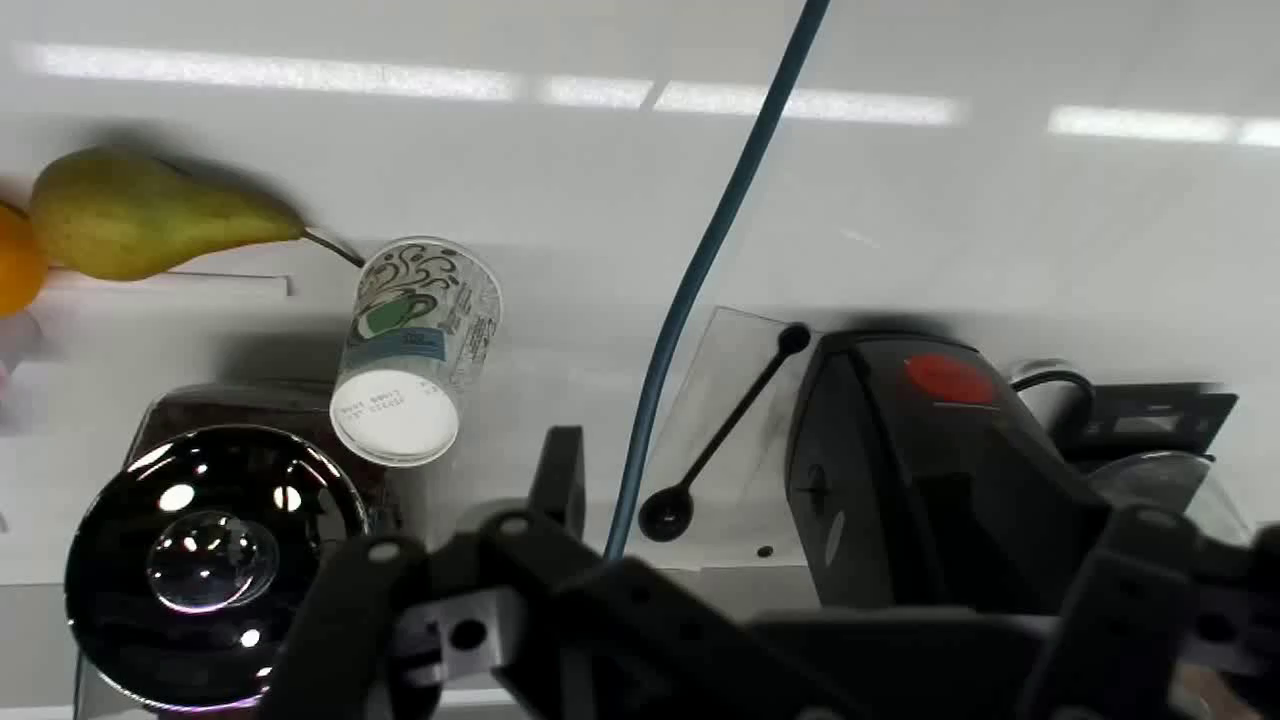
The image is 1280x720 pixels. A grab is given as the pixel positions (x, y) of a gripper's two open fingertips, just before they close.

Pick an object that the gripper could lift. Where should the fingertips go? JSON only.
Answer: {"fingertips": [[321, 345], [490, 392]]}

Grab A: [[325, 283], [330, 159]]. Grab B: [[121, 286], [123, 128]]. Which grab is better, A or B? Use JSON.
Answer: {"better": "B", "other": "slips"}

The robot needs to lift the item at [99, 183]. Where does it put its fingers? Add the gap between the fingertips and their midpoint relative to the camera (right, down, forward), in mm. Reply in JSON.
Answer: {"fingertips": [[127, 134], [165, 287]], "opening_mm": 82, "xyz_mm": [-250, -75, 369]}

